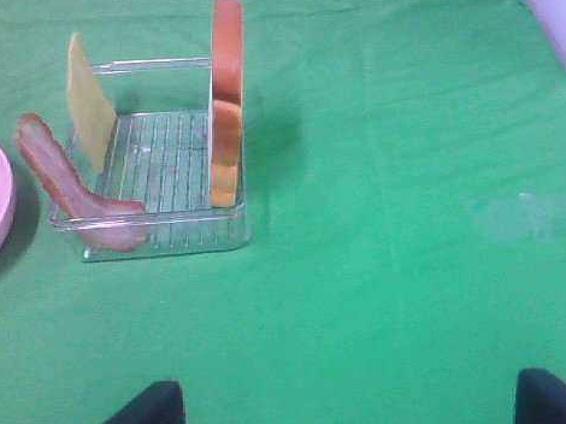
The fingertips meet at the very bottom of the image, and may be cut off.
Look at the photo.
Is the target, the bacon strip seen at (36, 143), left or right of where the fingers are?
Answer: That's left.
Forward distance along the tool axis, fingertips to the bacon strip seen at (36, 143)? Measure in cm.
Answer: 30.5 centimetres ahead.
